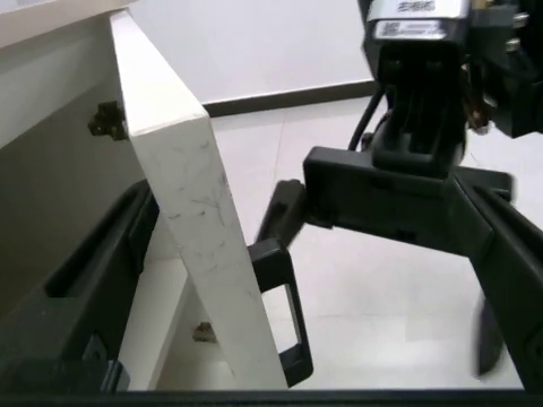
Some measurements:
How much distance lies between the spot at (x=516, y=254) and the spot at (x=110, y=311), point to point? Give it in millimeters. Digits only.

97

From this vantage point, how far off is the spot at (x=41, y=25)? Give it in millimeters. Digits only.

230

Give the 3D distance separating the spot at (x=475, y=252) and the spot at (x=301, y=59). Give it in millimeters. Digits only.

1405

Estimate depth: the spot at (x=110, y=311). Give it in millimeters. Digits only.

86

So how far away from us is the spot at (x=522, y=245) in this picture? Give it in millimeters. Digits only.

90

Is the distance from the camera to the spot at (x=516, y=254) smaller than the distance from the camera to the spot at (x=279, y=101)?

yes

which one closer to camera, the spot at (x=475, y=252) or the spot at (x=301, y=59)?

spot at (x=475, y=252)

